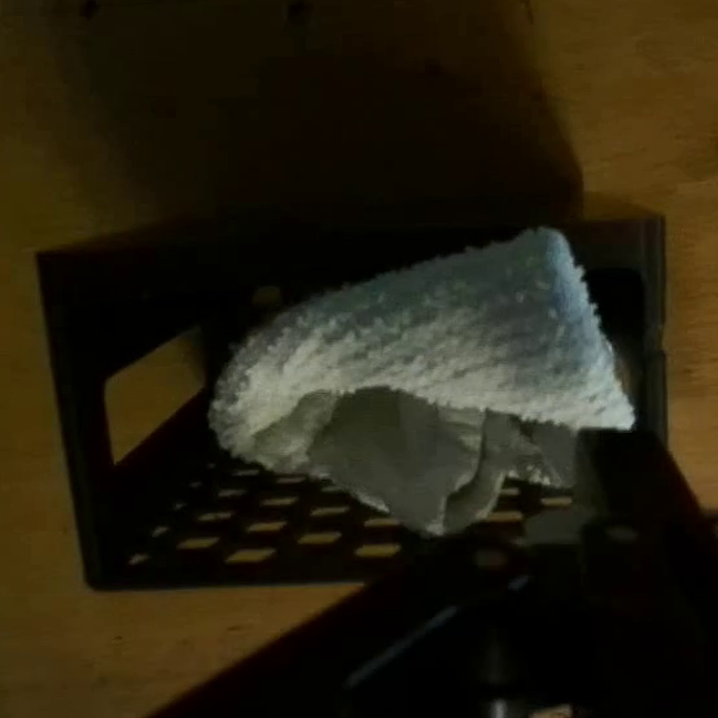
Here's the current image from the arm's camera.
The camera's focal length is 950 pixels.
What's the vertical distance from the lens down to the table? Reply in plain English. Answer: The camera is at 331 mm.
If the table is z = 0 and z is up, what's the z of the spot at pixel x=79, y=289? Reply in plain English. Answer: It's 127 mm up.
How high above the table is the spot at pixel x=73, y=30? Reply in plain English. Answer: It's 0 mm up.
